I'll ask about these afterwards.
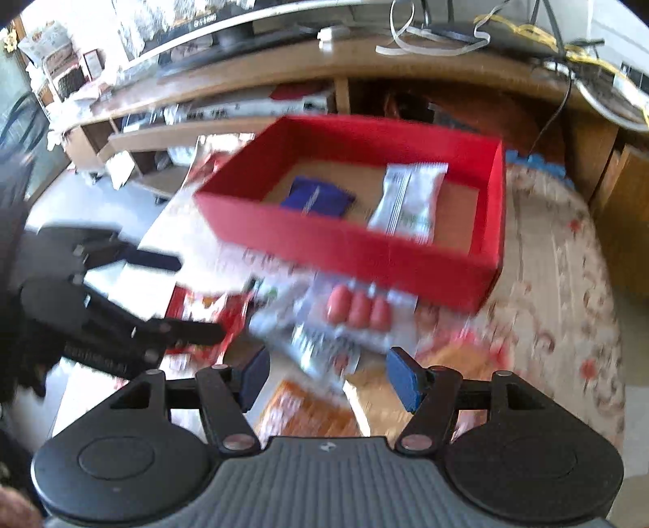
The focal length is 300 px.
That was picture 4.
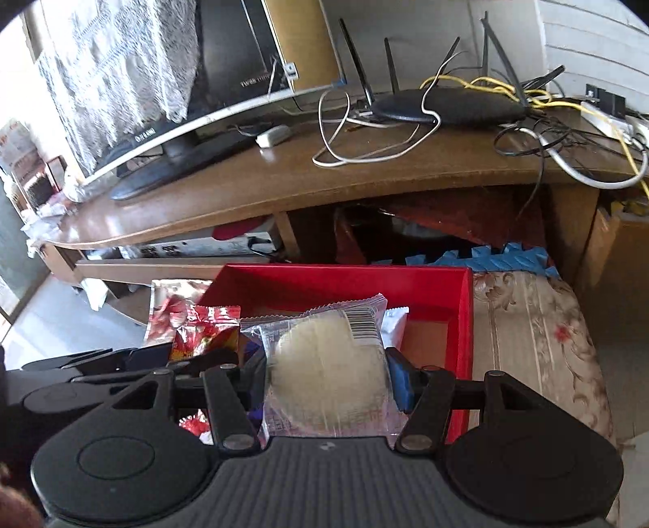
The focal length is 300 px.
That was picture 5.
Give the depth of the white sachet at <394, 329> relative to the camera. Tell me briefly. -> Maybe 279 mm.
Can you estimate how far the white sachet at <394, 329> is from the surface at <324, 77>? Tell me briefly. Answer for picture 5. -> Roughly 389 mm in a straight line.
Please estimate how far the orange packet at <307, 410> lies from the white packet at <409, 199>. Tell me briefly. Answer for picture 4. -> About 213 mm apart.
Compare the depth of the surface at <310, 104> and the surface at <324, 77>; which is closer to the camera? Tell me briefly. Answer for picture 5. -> The nearer one is the surface at <324, 77>.
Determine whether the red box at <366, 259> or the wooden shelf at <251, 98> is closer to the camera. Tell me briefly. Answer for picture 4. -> That would be the red box.
